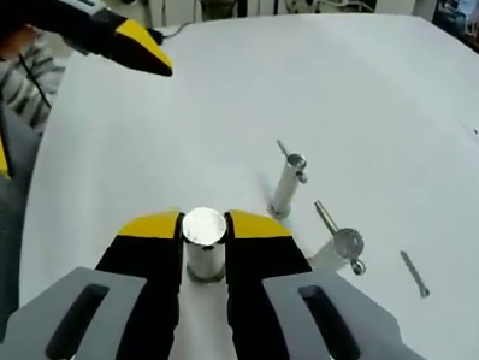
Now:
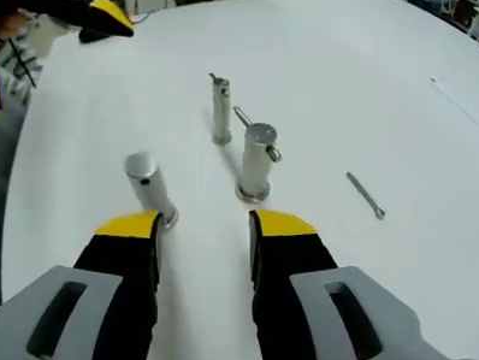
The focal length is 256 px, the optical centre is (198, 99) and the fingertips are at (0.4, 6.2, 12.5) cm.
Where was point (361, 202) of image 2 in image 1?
[410, 282]
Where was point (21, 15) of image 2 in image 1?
[29, 30]
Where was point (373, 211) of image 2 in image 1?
[419, 290]
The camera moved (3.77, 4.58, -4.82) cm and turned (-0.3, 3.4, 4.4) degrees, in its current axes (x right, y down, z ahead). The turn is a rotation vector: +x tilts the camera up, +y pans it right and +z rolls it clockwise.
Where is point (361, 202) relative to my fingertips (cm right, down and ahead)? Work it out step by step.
In image 1: (410, 282)
Lens distortion: too large to triangulate
Estimated depth ≈ 16.3 cm
Right of the camera ≈ 13.2 cm
Down from the camera ≈ 8.4 cm
Offset = (right, down, depth) - fingertips = (13.2, 8.4, 16.3) - (0.4, 6.2, 12.5) = (12.8, 2.2, 3.8) cm
Is that point where the fingertips would close? no
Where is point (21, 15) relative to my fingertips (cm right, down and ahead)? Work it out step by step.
In image 1: (29, 30)
Lens distortion: too large to triangulate
Estimated depth ≈ 20.3 cm
Right of the camera ≈ -18.0 cm
Down from the camera ≈ -8.6 cm
Offset = (right, down, depth) - fingertips = (-18.0, -8.6, 20.3) - (0.4, 6.2, 12.5) = (-18.4, -14.8, 7.8) cm
Is that point where the fingertips would close? no
